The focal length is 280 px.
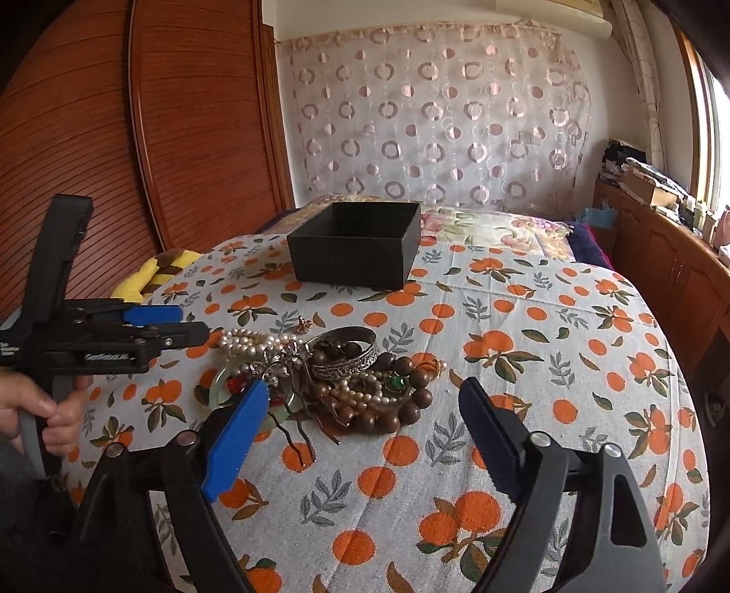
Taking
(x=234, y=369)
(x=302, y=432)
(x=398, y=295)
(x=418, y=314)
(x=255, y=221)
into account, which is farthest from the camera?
(x=255, y=221)

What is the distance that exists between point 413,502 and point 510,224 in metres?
1.272

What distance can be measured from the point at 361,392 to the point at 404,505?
81 millimetres

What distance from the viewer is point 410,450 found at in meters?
0.150

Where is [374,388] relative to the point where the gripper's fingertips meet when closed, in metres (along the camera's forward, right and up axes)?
(0.052, 0.006, -0.017)

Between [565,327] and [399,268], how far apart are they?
172 mm

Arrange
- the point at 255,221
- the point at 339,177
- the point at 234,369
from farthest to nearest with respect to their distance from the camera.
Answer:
the point at 339,177
the point at 255,221
the point at 234,369

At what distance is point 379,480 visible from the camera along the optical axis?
0.137m

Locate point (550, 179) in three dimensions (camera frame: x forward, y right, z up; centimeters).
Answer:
(154.0, 134.1, 92.7)

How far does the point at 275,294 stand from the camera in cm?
30.4

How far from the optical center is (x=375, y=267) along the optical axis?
0.905 feet

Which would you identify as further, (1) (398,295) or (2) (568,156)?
(2) (568,156)

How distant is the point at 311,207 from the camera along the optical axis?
135.8cm

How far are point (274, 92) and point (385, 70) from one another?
895 mm

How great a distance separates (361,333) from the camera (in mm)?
219

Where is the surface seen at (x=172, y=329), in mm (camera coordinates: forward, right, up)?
(161, -131, -15)

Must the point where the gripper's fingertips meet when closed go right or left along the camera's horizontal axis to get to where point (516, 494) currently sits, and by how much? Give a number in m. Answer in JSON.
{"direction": "right", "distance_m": 0.040}

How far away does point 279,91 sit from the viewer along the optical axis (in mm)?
1754

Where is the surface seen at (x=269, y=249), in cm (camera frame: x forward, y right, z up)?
(41.3, -14.6, 9.1)

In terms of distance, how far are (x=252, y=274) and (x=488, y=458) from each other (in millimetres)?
345

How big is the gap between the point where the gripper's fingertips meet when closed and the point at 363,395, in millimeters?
52

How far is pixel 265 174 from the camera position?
1.213m

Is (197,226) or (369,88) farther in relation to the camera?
(369,88)

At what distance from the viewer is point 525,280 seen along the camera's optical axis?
0.281 m

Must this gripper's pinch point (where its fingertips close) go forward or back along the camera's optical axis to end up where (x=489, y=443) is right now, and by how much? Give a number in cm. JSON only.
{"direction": "back", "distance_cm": 5.2}

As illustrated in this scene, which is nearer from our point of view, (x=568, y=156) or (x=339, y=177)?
(x=568, y=156)

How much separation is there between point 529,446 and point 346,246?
24.0 cm
